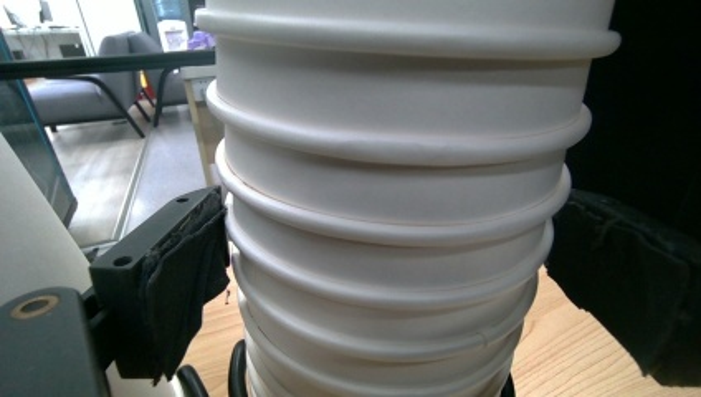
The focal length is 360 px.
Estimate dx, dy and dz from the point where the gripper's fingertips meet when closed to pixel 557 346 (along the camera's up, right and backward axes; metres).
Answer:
(-0.112, 0.158, -0.174)

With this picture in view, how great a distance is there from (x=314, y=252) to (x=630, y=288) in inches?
2.60

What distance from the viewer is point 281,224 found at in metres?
0.062

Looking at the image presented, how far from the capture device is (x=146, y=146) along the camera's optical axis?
8.980ft

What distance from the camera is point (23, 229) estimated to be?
0.069 meters

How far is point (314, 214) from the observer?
57 mm

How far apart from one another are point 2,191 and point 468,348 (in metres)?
0.092

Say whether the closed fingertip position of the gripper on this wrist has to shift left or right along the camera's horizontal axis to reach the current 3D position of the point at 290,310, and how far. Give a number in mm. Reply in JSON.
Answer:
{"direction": "left", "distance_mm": 21}

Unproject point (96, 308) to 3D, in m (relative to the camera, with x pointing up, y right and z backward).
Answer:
(-0.020, -0.046, -0.064)

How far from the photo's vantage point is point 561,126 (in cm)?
5.7

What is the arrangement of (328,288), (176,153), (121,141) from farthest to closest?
(121,141), (176,153), (328,288)

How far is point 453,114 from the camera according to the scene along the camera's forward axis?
0.048 meters

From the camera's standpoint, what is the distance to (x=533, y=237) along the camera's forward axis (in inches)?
2.61

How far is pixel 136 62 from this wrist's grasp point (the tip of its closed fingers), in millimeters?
1047

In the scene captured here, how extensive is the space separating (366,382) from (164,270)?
1.75 inches

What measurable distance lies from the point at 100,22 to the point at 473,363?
187.93 inches

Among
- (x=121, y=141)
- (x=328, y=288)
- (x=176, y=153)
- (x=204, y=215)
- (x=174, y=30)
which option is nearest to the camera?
(x=328, y=288)

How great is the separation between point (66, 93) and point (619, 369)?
11.081 ft

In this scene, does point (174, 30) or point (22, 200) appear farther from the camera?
point (174, 30)

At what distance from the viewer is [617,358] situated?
0.910 ft

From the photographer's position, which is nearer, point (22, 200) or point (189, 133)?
point (22, 200)

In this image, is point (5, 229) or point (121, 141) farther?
point (121, 141)

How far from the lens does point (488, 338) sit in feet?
0.228

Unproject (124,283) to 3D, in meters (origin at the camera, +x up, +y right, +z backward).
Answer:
(-0.015, -0.039, -0.061)

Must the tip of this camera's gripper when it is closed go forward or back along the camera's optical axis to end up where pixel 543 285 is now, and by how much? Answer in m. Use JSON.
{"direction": "forward", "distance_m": 0.238}

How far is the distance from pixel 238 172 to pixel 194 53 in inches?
42.27

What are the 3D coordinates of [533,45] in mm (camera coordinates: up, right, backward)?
(19, 23, -45)
